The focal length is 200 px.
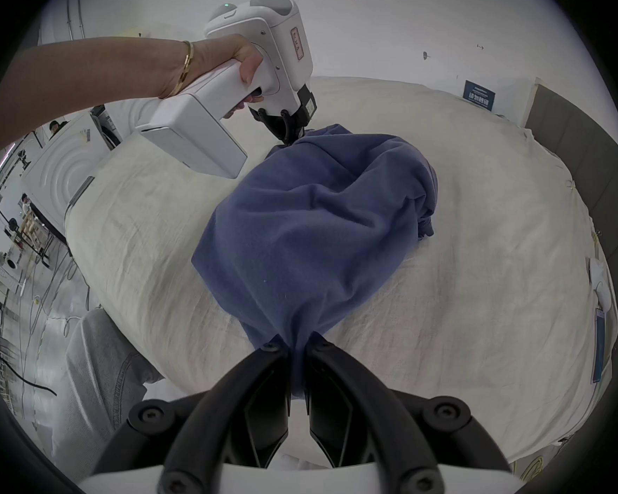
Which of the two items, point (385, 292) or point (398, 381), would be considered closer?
point (398, 381)

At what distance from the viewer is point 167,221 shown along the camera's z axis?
24.2cm

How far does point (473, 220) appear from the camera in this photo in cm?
20.2

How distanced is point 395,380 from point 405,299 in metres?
0.073

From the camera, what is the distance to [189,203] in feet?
0.839

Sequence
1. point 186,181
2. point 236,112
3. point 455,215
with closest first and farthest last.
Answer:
point 455,215 < point 186,181 < point 236,112

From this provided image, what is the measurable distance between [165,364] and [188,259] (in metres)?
0.127

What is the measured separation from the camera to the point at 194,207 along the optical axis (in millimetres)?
251

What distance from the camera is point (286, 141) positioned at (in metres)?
0.260

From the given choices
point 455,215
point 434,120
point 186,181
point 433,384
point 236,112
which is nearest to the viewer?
point 433,384

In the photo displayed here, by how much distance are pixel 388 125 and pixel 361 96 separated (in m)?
0.225

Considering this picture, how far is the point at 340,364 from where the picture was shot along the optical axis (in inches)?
2.76

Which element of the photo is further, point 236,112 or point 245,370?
point 236,112

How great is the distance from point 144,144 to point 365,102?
2.350 ft

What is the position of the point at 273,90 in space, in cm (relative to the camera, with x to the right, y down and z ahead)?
(-3.8, -17.9, 18.0)

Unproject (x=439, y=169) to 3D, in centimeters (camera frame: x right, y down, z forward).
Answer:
(20.5, -12.0, 25.5)

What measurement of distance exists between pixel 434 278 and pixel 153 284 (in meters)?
0.317

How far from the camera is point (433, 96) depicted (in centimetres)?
52.2

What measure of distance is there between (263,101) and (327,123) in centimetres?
18.4

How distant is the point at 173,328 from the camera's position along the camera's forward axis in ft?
0.546

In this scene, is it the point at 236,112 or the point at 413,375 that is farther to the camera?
the point at 236,112

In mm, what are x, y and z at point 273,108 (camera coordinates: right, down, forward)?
(-43, -178, 212)

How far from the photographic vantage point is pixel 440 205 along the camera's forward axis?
21.8 centimetres
